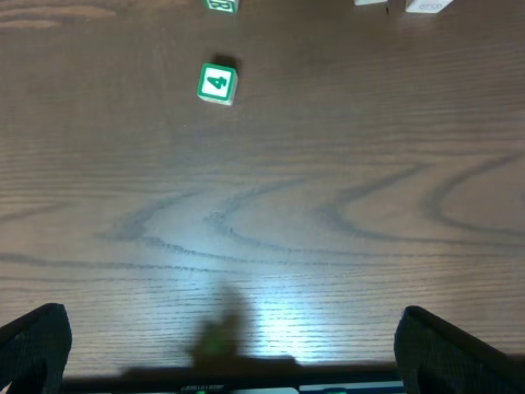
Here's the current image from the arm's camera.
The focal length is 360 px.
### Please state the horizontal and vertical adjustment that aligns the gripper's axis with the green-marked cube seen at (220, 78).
left: 8 millimeters, up: 28 millimeters

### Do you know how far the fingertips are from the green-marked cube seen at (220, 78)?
261 millimeters

